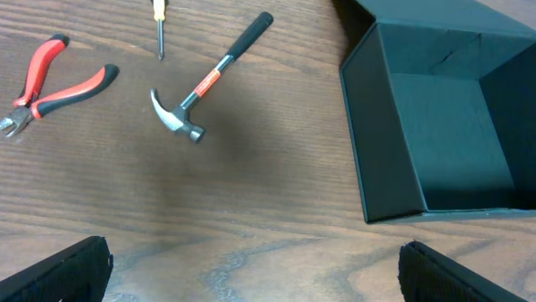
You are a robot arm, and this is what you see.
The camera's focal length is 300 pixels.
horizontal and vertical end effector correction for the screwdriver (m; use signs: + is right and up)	-0.10, 0.06
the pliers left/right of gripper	left
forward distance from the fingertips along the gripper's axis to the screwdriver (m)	0.28
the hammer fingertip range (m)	0.21
